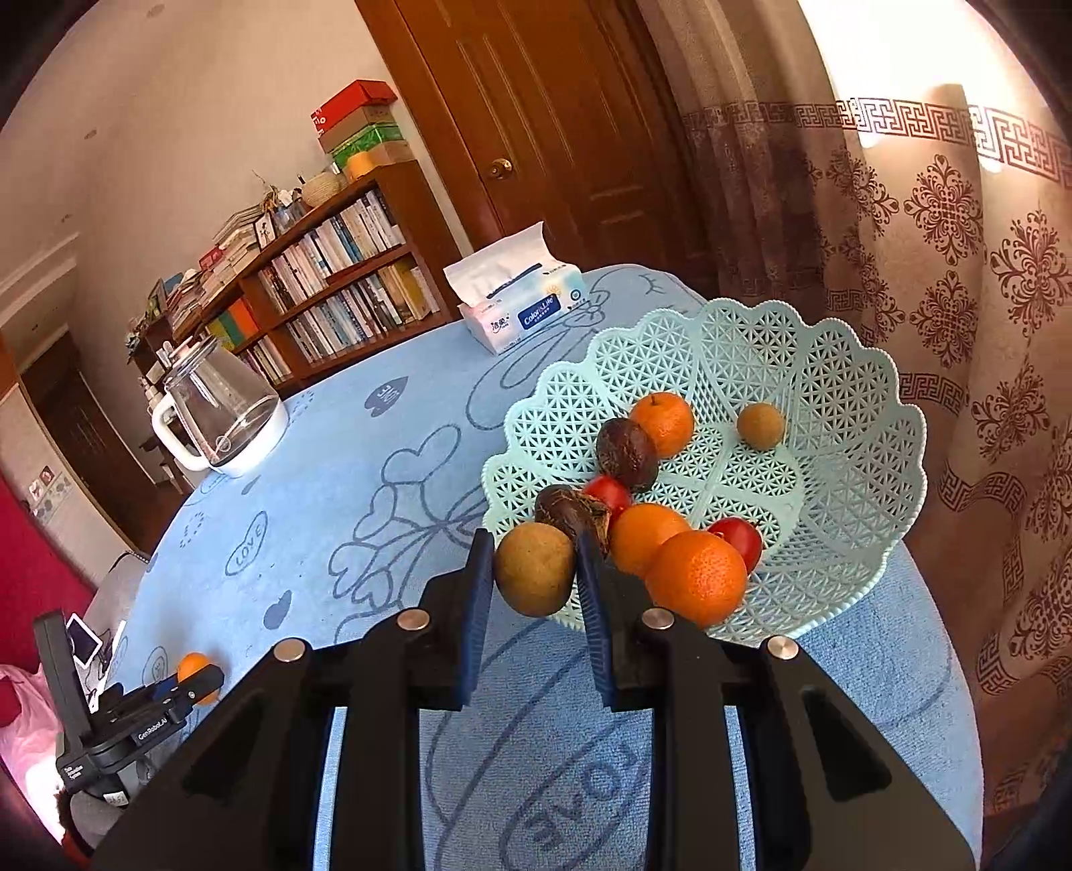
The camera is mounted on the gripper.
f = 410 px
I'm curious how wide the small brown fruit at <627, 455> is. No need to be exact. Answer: around 4 cm
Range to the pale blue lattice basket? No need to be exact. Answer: around 16 cm
